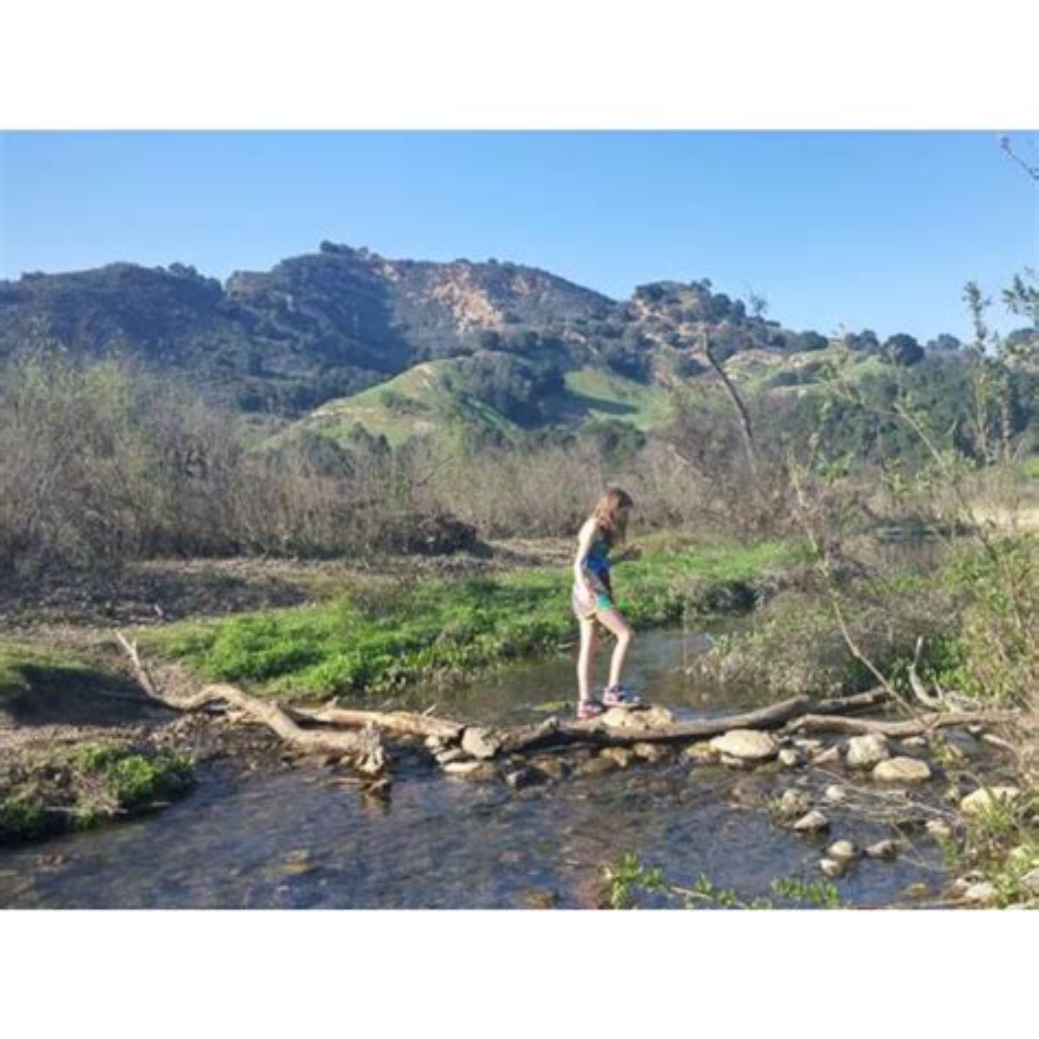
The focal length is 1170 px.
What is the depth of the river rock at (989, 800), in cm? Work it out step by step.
Edges: (958, 805), (1019, 794)
True span ≈ 35.8 cm
Span in the image = sqrt((1019 - 958)^2 + (805 - 794)^2) = 62 px
Depth = focal length * true span / span in the image = 1170 * 35.8 / 62 = 675.6 cm
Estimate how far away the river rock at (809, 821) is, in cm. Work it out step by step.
Edges: (792, 826), (829, 818)
True span ≈ 27.5 cm
Span in the image = sqrt((829 - 792)^2 + (826 - 818)^2) = 38 px
Depth = focal length * true span / span in the image = 1170 * 27.5 / 38 = 846.7 cm
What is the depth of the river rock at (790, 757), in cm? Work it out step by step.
Edges: (776, 757), (808, 757)
True span ≈ 28.1 cm
Span in the image = 808 - 776 = 32 px
Depth = focal length * true span / span in the image = 1170 * 28.1 / 32 = 1027.4 cm
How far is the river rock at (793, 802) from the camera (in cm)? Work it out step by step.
Edges: (775, 804), (811, 804)
True span ≈ 27.3 cm
Span in the image = 811 - 775 = 36 px
Depth = focal length * true span / span in the image = 1170 * 27.3 / 36 = 887.2 cm
